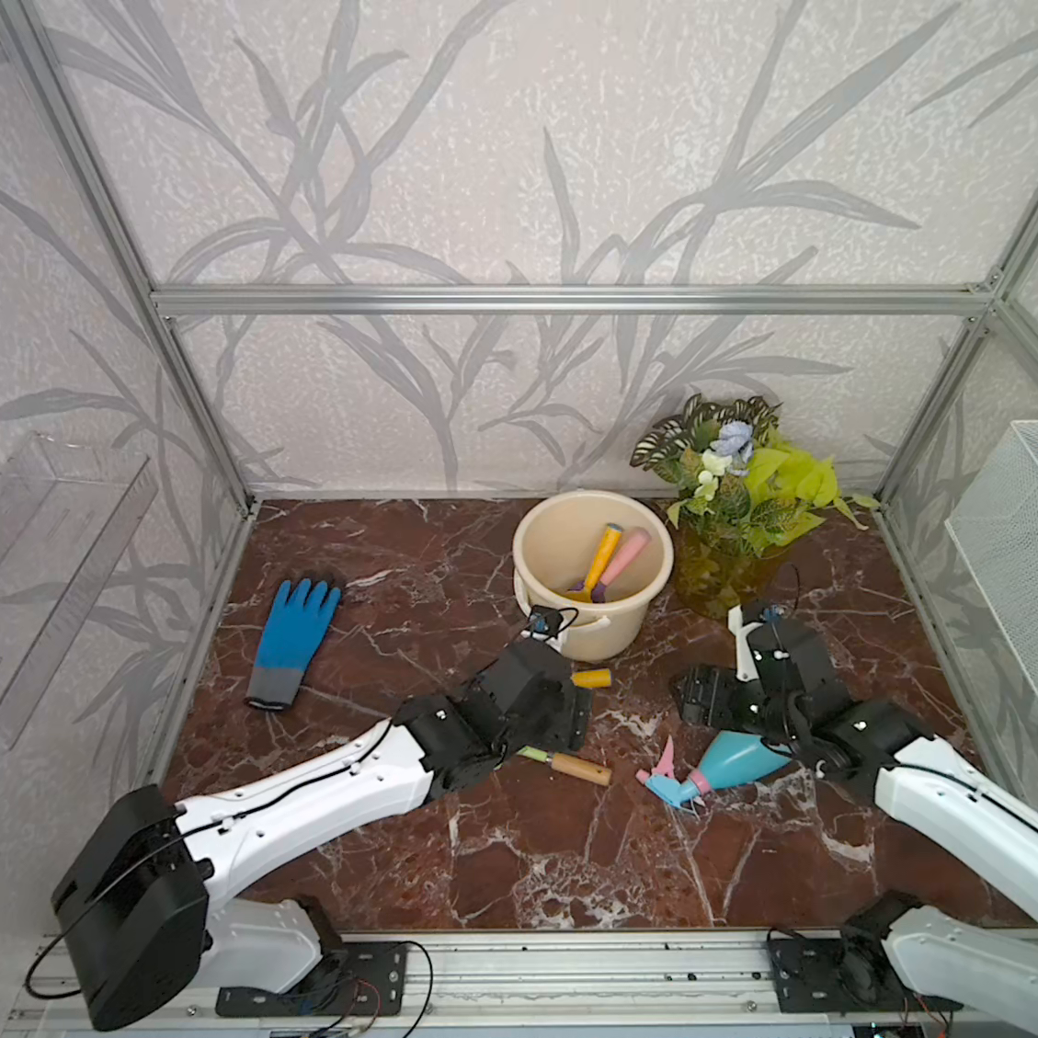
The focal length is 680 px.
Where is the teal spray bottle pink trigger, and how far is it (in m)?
(735, 757), 0.856 m
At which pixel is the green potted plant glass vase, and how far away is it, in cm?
(744, 493), 93.8 cm
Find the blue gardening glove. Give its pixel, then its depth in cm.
(295, 624), 104.5 cm
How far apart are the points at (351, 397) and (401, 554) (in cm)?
27.2
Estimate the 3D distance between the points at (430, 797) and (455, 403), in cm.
72.6
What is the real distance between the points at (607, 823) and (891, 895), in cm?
32.2
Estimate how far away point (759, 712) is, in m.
0.685
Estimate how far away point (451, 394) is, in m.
1.115
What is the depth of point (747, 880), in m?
0.821
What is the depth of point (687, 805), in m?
0.870
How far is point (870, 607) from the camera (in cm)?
108.2
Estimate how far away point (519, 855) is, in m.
0.838
